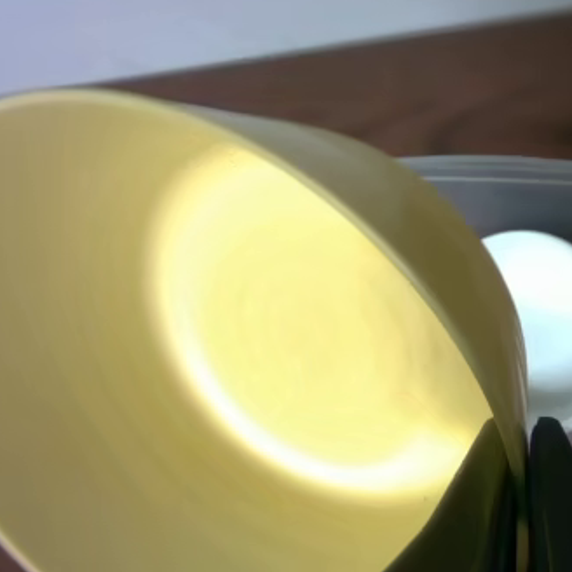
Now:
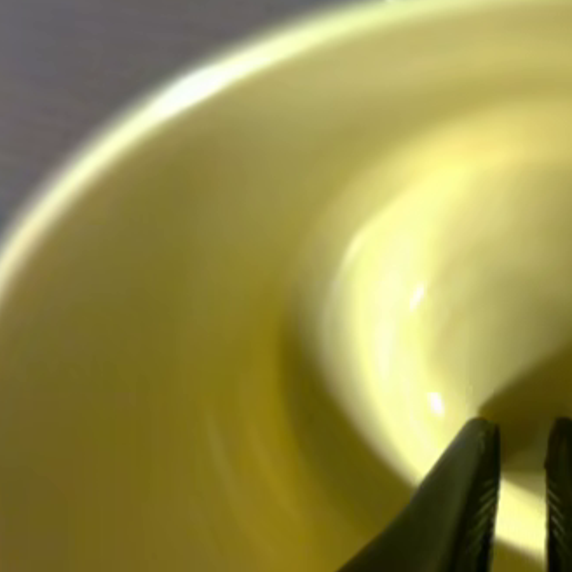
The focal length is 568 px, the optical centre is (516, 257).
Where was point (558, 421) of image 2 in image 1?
on the gripper
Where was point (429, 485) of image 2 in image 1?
on the gripper
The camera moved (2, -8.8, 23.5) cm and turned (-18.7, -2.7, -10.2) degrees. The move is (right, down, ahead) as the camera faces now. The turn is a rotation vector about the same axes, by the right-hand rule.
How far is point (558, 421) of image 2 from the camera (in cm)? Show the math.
Match in image 1: it moves with the camera, so can't triangulate
Estimated depth ≈ 10.8 cm
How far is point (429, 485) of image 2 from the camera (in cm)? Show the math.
Match in image 1: it moves with the camera, so can't triangulate
Estimated depth ≈ 7.3 cm
